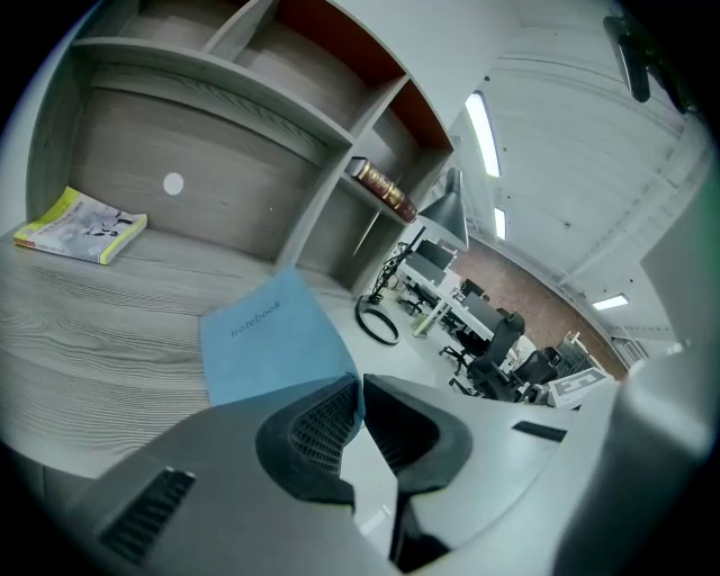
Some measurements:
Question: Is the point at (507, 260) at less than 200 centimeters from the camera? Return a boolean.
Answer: false

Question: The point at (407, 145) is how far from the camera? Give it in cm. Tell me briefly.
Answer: Looks like 43.1 centimeters.

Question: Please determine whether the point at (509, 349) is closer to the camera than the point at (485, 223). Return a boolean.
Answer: true

